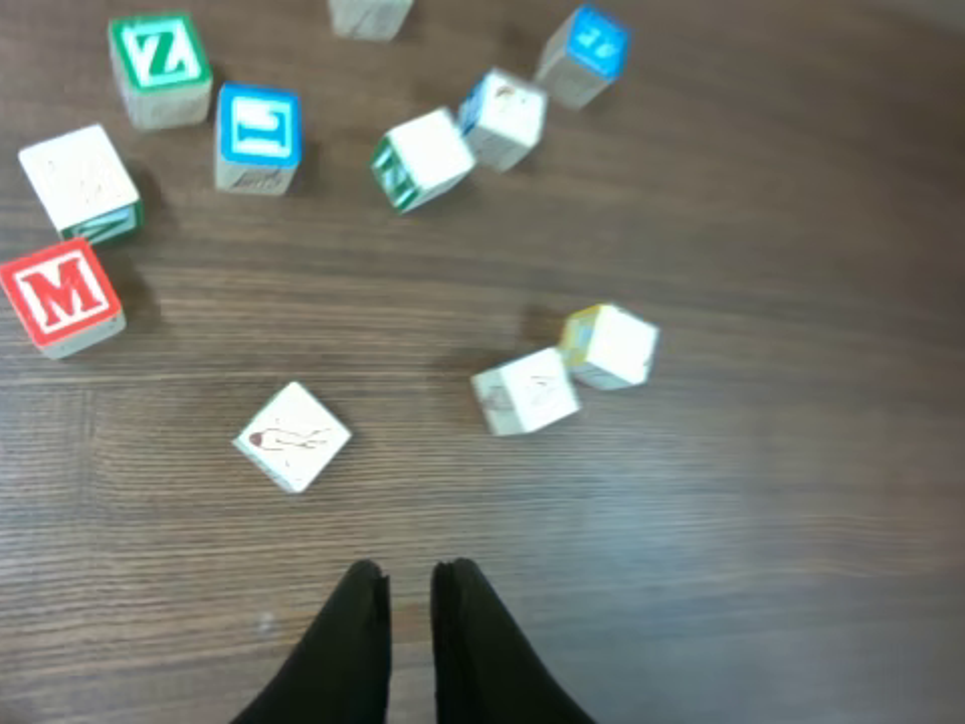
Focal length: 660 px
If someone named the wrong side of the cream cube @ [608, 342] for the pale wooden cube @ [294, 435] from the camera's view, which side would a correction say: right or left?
left
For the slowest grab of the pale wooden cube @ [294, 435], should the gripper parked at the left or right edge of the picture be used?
right
